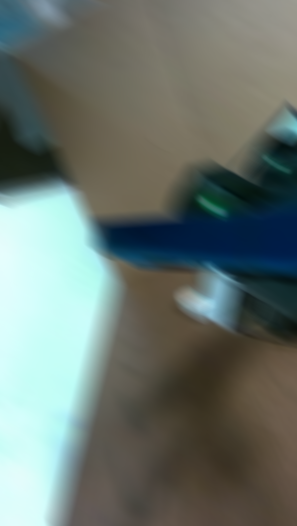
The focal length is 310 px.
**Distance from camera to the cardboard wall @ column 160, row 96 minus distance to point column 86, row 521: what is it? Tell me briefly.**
53.5 cm.

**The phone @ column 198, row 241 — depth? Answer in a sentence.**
Its depth is about 8.0 cm.

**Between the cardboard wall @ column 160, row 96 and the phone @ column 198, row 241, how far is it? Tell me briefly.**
~93.6 cm

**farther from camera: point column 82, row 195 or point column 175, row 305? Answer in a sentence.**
It's point column 82, row 195.

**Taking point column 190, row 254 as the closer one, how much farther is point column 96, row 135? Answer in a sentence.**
It's 83.9 cm deeper.

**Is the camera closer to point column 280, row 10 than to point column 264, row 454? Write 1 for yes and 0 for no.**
0

